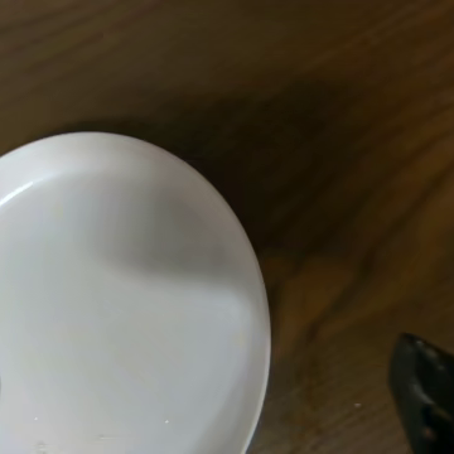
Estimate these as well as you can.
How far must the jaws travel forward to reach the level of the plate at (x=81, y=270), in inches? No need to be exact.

The plate at (x=81, y=270): 4 in.

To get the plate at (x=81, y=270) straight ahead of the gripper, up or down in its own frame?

It's down.

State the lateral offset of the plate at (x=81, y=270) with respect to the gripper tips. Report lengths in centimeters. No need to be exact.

5 cm left.

